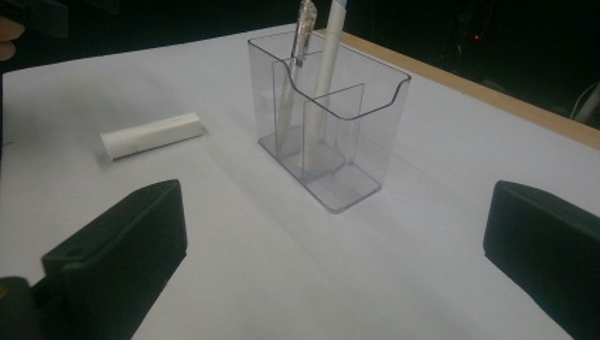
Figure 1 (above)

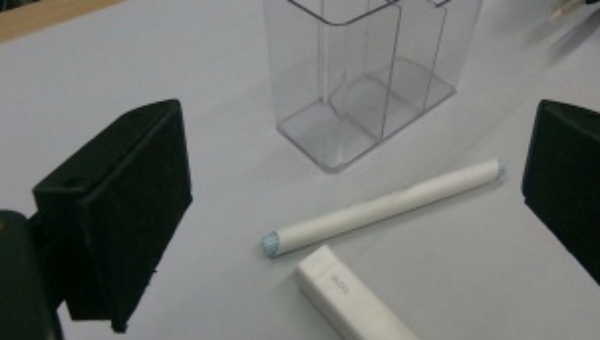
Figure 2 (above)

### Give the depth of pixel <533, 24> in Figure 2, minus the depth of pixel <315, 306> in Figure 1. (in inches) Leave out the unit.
7.0

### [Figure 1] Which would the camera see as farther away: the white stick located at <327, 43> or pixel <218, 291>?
white stick located at <327, 43>

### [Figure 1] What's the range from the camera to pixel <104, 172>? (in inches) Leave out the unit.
10.9

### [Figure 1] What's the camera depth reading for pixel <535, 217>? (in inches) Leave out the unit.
2.7

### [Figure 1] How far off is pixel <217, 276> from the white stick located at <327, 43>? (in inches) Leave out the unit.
7.6

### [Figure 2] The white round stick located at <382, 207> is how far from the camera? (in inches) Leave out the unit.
9.2

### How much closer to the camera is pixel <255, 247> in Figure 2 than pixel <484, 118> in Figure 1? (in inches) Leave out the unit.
5.4

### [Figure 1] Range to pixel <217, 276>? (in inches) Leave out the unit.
7.9

